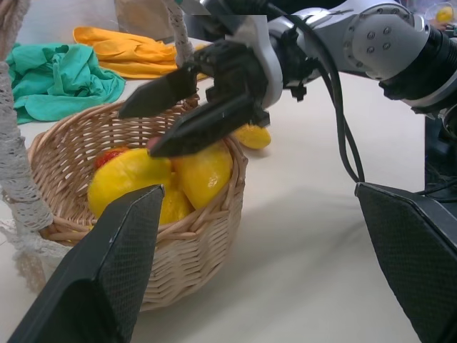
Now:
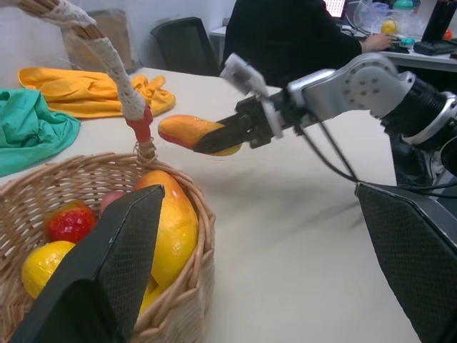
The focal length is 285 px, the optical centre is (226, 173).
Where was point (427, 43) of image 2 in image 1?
out of view
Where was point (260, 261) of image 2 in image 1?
[281, 215]
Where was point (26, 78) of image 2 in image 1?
[80, 37]
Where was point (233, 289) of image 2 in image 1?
[254, 233]
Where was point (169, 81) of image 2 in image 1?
hidden
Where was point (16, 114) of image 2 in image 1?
[72, 66]
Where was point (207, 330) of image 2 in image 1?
[228, 261]
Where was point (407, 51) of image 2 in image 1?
out of view
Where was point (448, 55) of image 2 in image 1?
out of view
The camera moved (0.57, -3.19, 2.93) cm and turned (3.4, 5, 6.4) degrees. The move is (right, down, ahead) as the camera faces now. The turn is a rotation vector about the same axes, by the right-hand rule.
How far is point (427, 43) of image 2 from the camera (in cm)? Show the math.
In image 1: out of view, so can't triangulate
Depth ≈ 117.3 cm
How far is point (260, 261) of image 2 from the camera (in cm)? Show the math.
In image 1: (281, 215)
Lens distortion: small
Corrected for the turn = (281, 215) rotated by (-3.4, -5, -6.4) degrees = (261, 227)
Disparity in y = 227 - 261 = -34 px
Pixels from centre = 227 - 173 = 54 px
Depth = (focal length × move down - pixels from centre × move ahead) / disparity = (285 × (-3.19) - 54 × 2.93) / (-34) = (-909.15 - 158.22) / (-34) = -1067.37 / (-34) = 31.4 cm
